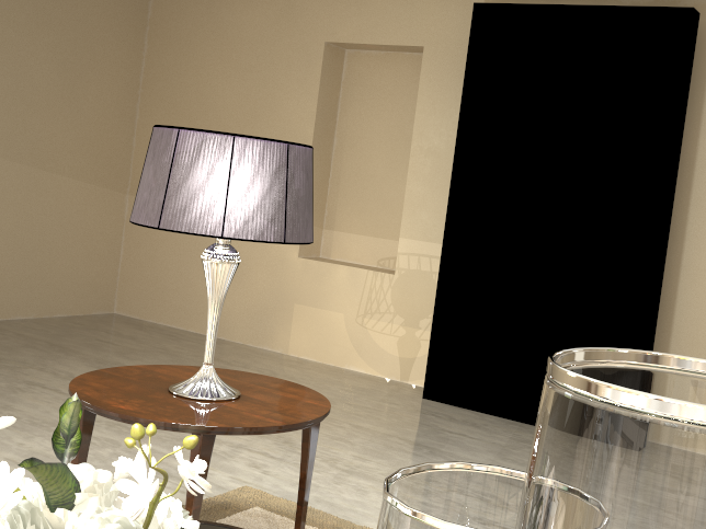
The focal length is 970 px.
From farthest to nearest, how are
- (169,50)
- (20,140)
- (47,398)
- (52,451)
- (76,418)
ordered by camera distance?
1. (169,50)
2. (20,140)
3. (47,398)
4. (52,451)
5. (76,418)

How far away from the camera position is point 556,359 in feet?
2.51

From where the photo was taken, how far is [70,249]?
21.3 ft

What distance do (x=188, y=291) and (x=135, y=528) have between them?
17.9 ft

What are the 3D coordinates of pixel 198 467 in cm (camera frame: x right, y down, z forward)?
(-18, 24, 117)

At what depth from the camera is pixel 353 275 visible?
5.82 metres

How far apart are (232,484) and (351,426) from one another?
1.08 m

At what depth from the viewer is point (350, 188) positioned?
6110 millimetres

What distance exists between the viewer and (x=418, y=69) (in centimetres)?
584

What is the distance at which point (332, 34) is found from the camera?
5900 millimetres

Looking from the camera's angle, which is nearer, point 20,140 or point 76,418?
point 76,418

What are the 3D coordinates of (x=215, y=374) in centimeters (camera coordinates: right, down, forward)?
(-36, 29, 261)

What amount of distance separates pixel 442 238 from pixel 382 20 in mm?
1358

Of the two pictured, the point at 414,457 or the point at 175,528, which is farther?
the point at 414,457

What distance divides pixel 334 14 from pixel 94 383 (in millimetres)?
3827

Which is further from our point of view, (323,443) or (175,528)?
(323,443)

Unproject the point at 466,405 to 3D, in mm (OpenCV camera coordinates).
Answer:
(600, 745, 5118)

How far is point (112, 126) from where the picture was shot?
260 inches

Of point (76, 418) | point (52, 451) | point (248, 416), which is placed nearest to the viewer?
point (76, 418)

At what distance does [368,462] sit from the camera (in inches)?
155

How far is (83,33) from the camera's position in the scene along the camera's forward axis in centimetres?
629

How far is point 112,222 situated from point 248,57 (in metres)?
1.50

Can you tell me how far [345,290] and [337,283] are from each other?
0.08 metres
